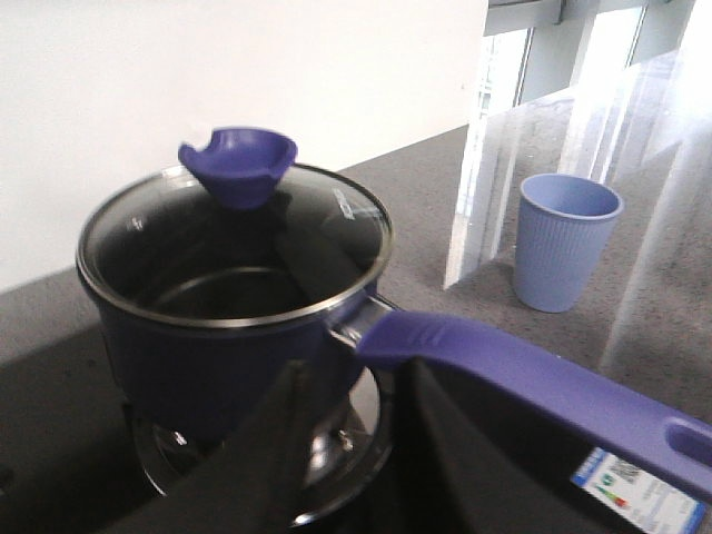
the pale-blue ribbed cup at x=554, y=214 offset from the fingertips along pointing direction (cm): 31.9
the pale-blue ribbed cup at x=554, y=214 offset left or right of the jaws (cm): right: 16.2
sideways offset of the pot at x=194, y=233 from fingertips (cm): left: 8.4
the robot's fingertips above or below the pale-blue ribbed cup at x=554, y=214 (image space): below
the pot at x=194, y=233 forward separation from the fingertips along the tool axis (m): 0.180
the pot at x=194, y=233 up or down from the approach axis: down
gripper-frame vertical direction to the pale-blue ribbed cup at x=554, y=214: down
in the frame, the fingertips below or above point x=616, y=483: above
